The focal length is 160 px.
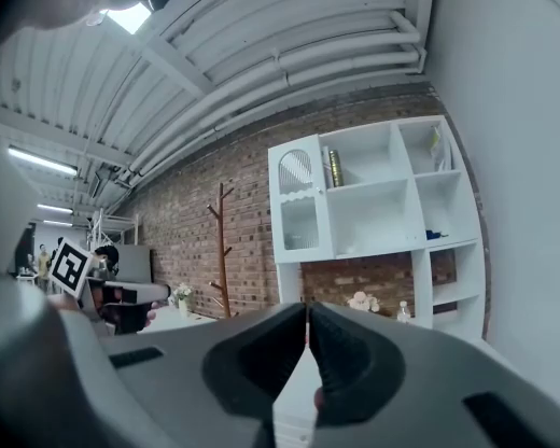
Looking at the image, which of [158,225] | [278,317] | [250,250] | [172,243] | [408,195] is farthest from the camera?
[158,225]

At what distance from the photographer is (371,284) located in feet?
2.812

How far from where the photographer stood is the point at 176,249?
1766 millimetres

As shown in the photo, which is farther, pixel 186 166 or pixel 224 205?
pixel 186 166

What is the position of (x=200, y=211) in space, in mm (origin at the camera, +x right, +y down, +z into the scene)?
(-813, -125, 1619)

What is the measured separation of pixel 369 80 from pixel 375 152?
0.815m

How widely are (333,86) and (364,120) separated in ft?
1.474

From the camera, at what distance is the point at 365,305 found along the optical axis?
0.683 meters

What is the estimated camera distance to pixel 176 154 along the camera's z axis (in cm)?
175.4

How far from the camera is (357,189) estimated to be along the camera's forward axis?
70.4 centimetres

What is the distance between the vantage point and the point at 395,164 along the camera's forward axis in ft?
2.332

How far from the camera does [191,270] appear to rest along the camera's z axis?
1602mm

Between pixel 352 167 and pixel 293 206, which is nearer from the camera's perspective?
pixel 293 206

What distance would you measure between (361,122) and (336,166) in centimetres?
61.1

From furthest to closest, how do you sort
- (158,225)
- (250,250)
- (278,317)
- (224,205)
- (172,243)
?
1. (158,225)
2. (172,243)
3. (224,205)
4. (250,250)
5. (278,317)

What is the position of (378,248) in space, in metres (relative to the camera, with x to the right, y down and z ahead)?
(0.549, 0.139, 0.803)

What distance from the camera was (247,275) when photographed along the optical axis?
4.173 feet

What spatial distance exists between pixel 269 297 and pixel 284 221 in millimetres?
669

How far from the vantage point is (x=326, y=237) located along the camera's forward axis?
702mm

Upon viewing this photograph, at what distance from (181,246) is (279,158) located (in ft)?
4.979

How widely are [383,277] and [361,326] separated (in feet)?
3.274

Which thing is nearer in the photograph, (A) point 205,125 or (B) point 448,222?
(B) point 448,222

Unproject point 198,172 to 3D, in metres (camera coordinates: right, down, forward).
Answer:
(-0.927, -0.569, 1.739)
